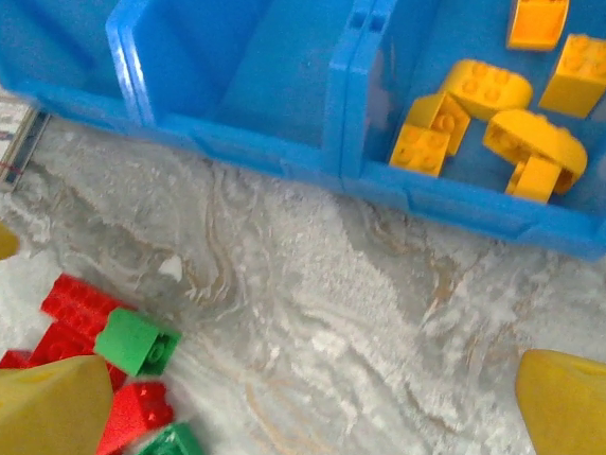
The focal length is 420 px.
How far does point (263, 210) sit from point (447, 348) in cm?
16.2

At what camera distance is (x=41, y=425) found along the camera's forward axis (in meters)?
0.074

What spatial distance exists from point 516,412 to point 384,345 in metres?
0.084

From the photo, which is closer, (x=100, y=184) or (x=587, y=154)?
(x=587, y=154)

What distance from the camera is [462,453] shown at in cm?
24.1

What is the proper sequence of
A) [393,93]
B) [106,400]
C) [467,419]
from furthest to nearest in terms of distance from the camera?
1. [393,93]
2. [467,419]
3. [106,400]

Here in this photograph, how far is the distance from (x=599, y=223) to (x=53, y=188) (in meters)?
0.412

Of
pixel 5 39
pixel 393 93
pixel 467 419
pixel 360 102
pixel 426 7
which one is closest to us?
pixel 360 102

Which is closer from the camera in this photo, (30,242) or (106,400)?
(106,400)

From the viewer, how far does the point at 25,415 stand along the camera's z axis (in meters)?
0.070

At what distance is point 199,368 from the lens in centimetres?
29.1

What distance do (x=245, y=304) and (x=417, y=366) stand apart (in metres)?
0.124

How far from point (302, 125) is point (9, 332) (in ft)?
0.945

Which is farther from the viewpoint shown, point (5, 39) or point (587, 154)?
point (5, 39)

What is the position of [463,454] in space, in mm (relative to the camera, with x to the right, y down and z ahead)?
(94, 132, 241)

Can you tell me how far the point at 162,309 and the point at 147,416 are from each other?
77 millimetres

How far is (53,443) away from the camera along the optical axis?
0.077 m

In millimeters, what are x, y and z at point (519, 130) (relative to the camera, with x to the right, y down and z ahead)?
(138, -61, 258)

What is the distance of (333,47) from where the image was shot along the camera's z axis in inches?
13.79

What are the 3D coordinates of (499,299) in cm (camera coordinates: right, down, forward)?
(12.6, 4.6, 26.3)

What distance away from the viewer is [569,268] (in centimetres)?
25.9

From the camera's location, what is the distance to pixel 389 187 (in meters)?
0.244

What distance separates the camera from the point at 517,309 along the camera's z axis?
259 mm
